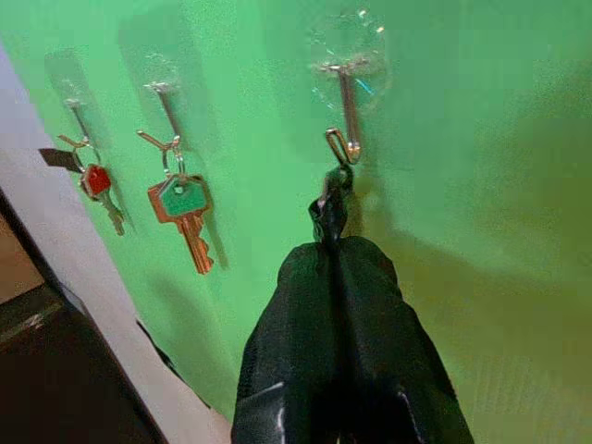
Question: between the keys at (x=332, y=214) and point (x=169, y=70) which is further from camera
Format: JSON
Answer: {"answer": "point (x=169, y=70)"}

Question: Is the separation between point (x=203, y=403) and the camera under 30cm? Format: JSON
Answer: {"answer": false}

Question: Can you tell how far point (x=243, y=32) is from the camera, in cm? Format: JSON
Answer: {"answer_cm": 10.7}

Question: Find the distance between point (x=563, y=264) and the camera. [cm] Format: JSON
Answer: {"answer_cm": 7.8}

